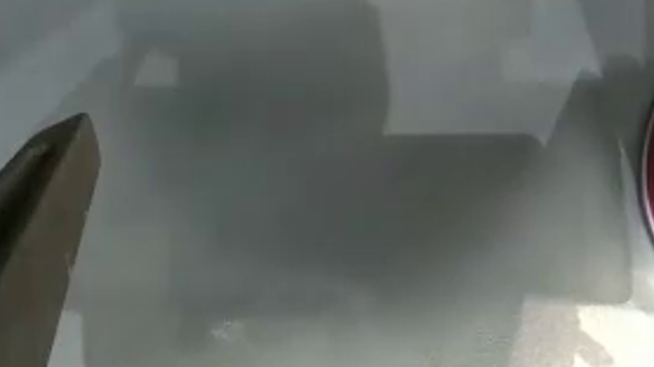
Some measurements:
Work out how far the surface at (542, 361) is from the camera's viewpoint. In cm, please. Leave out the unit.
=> 16.2
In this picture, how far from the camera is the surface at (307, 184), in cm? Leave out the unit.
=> 16.4
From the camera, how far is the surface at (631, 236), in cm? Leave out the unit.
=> 16.3
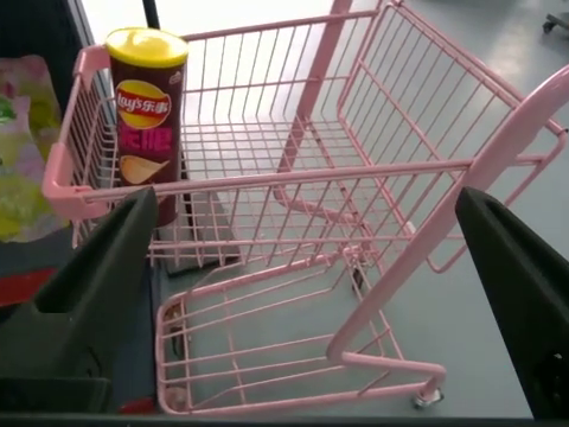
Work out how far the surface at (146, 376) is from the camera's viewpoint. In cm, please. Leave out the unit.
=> 82.1
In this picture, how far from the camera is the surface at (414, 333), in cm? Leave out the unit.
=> 104.9
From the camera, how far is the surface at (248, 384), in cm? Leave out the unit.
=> 84.5
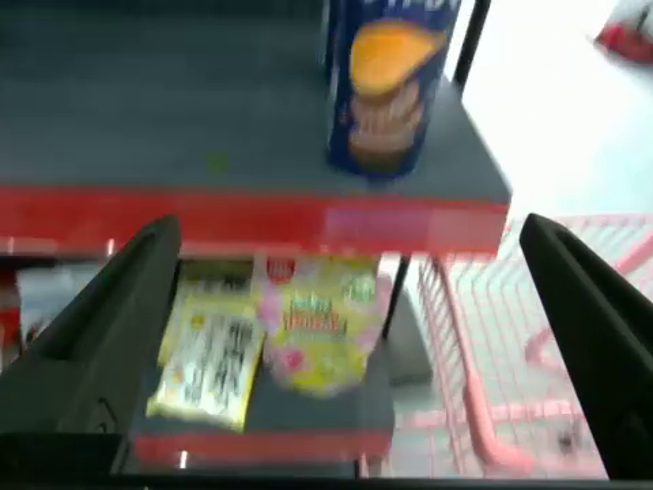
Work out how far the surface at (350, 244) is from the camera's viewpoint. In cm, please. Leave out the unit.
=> 30.5
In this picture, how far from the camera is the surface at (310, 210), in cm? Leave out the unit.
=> 29.2
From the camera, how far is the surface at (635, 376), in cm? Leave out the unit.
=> 8.0
